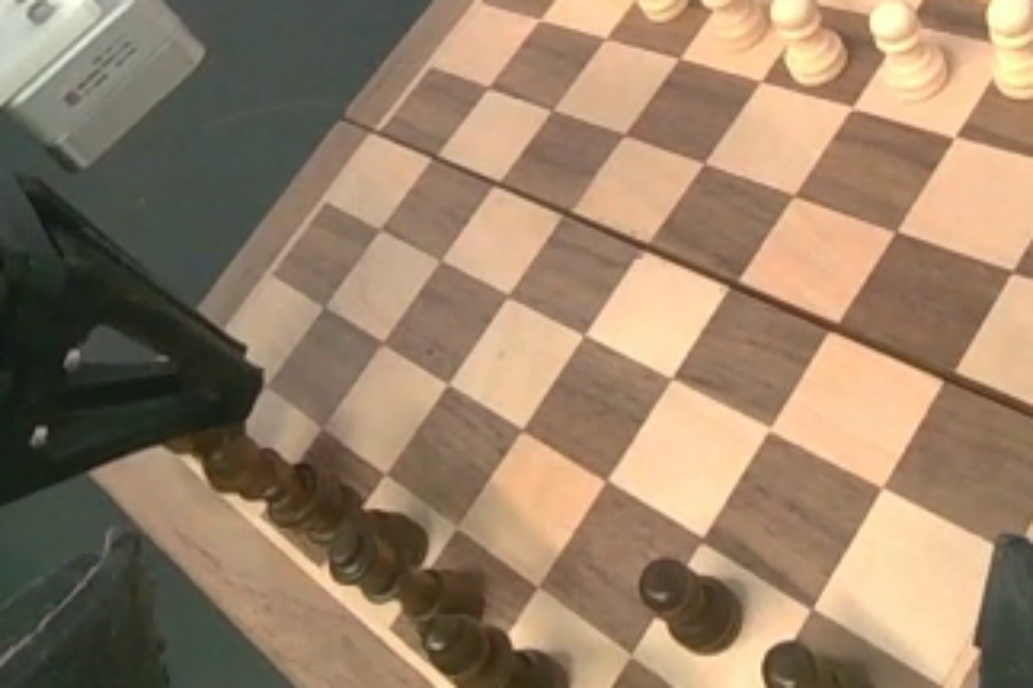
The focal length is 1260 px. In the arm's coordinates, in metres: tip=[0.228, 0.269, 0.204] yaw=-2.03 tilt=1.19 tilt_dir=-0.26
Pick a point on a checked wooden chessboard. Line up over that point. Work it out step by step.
Checked wooden chessboard: pixel (606, 296)
Where the gripper would land: below the image
Offset right in the image: about -0.073 m
Offset up in the image: about 0.157 m
Image right, in the arm's axes = (cos(yaw), sin(yaw)) = (cos(-2.03), sin(-2.03)) = (-0.443, -0.896)
Image up, in the arm's axes = (-sin(yaw), cos(yaw)) = (0.896, -0.443)
Move = offset right * image right + offset up * image up = -0.073 * (-0.443, -0.896) + 0.157 * (0.896, -0.443) = (0.173, -0.004) m
New position = tip + move = (0.228, 0.269) + (0.173, -0.004) = (0.401, 0.265) m
Length of the move = sqrt(0.173^2 + (-0.004)^2) = 0.173 m
Lined up to begin with (within 0.02 m)? 0.173 >= 0.02, so no
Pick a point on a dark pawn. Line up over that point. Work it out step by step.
Dark pawn: pixel (698, 609)
Where the gripper would land: below the image
Offset right in the image: about -0.048 m
Offset up in the image: about 0.062 m
Image right, in the arm's axes = (cos(yaw), sin(yaw)) = (cos(-2.03), sin(-2.03)) = (-0.443, -0.896)
Image up, in the arm's axes = (-sin(yaw), cos(yaw)) = (0.896, -0.443)
Move = offset right * image right + offset up * image up = -0.048 * (-0.443, -0.896) + 0.062 * (0.896, -0.443) = (0.077, 0.016) m
New position = tip + move = (0.228, 0.269) + (0.077, 0.016) = (0.305, 0.285) m
Length of the move = sqrt(0.077^2 + 0.016^2) = 0.079 m
Lined up to begin with (within 0.02 m)? 0.079 >= 0.02, so no
